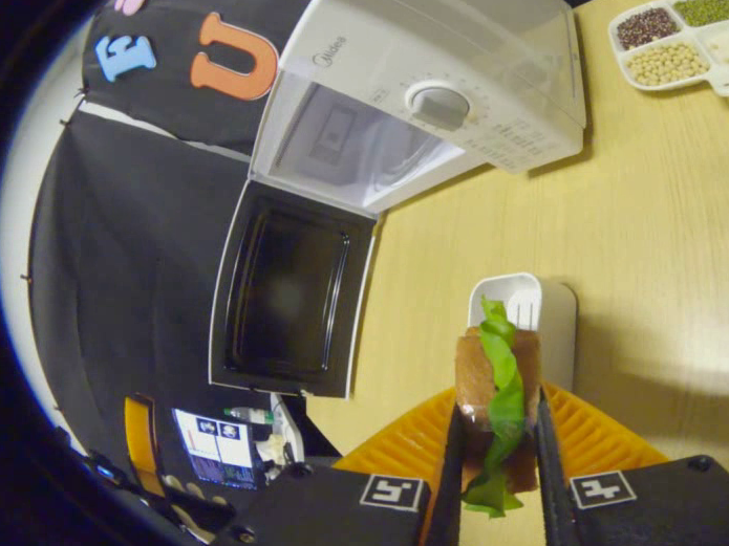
Does point 479,390 appear deeper in the image than point 347,303? Format: JSON
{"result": false}

Point 271,280 or point 619,273: which one is farther away from the camera? Format: JSON
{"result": "point 271,280"}

Tell me the distance between the camera and point 564,128. (in centimetres) Format: JSON
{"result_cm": 19.2}

Camera distance of point 691,113, in centimetres? Format: JSON
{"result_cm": 12.6}

How far apart are point 691,113 and point 564,128 in real space, point to point, in centimetres? Format: JSON
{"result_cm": 10.5}

What's the z-distance of point 352,86 from the camera, in centimetres? Format: JSON
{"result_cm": 19.8}

Calculate the distance from point 479,390 to point 347,303. (in centimetres) Format: JSON
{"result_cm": 44.2}

